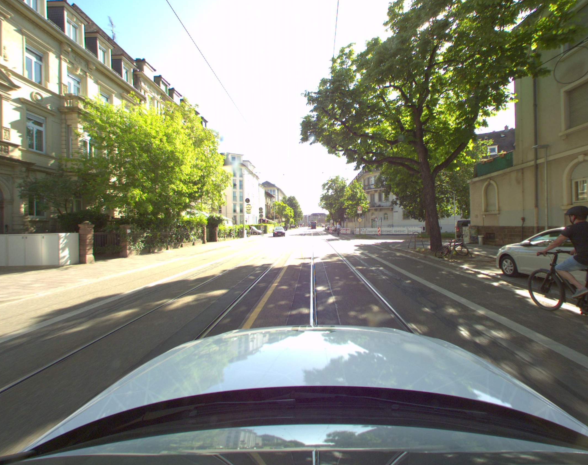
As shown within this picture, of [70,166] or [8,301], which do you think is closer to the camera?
[8,301]

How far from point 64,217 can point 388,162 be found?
18.7 metres

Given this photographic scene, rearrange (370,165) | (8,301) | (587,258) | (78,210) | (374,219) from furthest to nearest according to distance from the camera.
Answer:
(374,219) > (78,210) > (370,165) > (8,301) > (587,258)

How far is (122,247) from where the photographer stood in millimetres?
14382

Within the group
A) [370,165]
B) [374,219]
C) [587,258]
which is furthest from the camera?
[374,219]

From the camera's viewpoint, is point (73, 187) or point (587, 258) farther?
point (73, 187)

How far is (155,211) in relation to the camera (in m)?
17.6

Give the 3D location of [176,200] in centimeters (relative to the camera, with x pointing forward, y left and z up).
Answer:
(1670, 710, 195)

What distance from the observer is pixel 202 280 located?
7.99m

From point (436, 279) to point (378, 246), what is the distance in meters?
12.3

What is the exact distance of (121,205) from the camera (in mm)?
13708

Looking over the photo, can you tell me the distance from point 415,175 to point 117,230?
16102 mm

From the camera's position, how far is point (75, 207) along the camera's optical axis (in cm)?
1882

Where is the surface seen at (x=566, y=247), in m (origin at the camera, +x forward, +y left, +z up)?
(3.87, -4.20, -0.24)

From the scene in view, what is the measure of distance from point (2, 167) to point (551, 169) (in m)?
26.0

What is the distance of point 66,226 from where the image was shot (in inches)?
611

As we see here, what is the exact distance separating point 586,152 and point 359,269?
980 cm

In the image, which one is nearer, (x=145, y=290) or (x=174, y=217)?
(x=145, y=290)

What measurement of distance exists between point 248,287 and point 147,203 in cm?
1072

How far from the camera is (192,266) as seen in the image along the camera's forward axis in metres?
11.1

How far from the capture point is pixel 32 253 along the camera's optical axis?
1103 centimetres

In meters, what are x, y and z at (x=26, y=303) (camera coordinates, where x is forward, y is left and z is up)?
(6.22, 5.79, -1.51)

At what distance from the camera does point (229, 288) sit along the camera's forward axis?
22.6 ft
